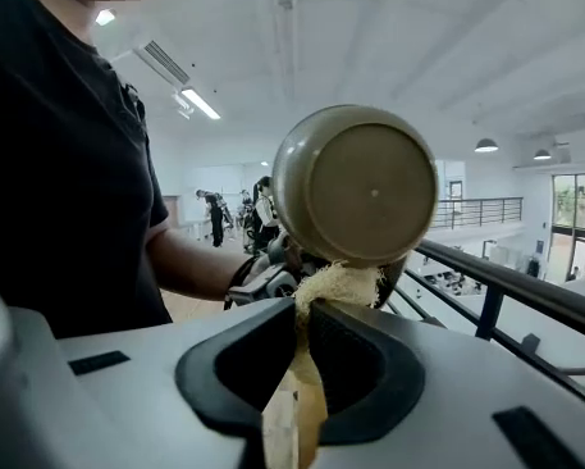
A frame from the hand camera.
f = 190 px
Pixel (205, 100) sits 2.55 m from the camera.
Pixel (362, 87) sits 3.22 m from the camera.
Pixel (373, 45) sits 2.01 m from the camera.
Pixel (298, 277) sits 0.19 m from the camera.
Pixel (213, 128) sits 4.33 m from the camera.
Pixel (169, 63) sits 1.47 m from the camera.
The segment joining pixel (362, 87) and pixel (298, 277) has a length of 4.60 m.
